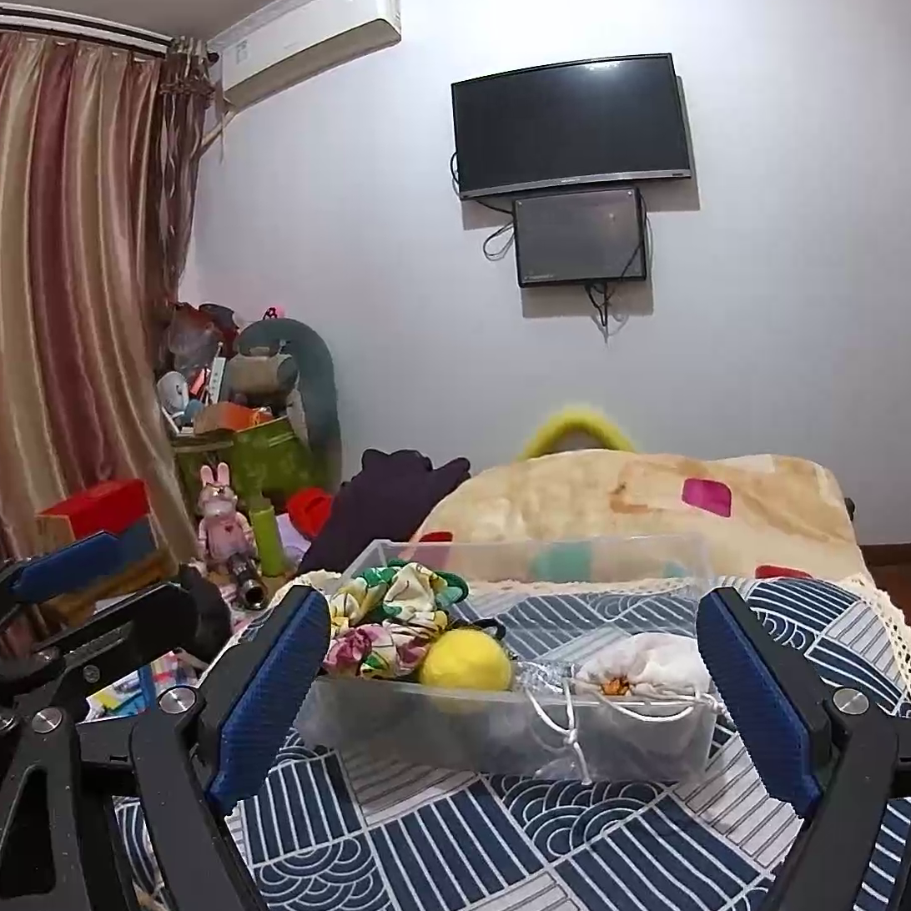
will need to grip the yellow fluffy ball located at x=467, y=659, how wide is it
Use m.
My estimate is 0.044 m.

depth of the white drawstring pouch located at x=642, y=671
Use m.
Around 0.216 m.

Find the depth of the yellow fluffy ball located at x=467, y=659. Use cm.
Depth: 24.5 cm.

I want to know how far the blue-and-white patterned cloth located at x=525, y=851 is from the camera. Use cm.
It's roughly 19.8 cm from the lens.

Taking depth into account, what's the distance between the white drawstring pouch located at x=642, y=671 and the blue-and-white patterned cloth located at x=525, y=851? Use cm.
Around 10.9 cm, point to point.

